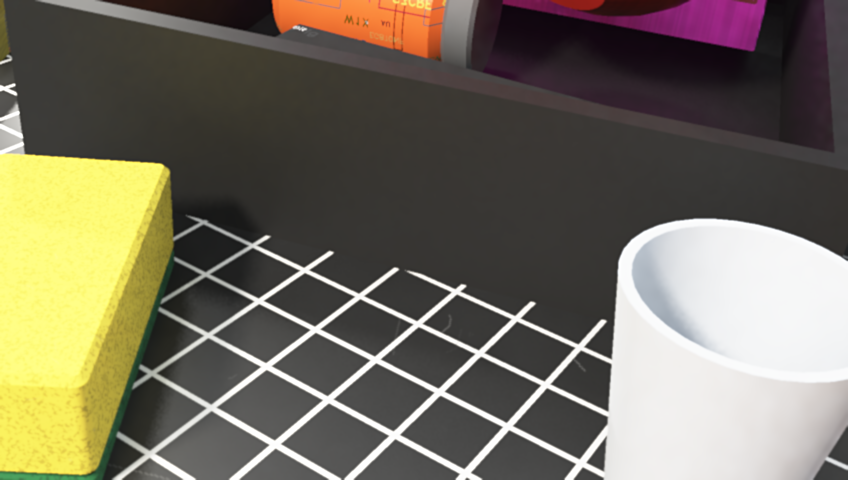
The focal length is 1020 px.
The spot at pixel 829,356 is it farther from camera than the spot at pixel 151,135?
Nope.
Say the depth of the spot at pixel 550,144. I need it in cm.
33.2 cm.
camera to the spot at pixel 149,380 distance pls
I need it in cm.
31.2 cm.
